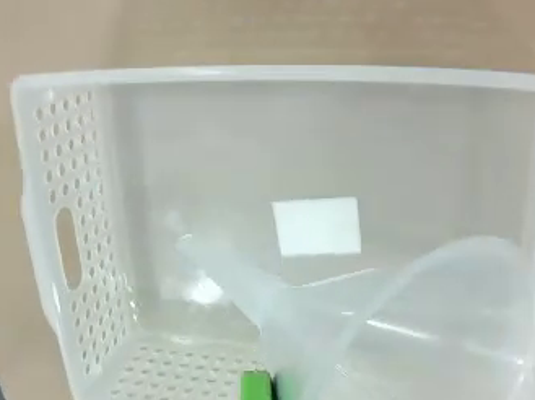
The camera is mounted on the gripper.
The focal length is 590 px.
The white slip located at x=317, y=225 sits 35.4cm from the camera.
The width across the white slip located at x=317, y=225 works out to 3.5cm.
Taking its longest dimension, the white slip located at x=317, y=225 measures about 5.0cm.
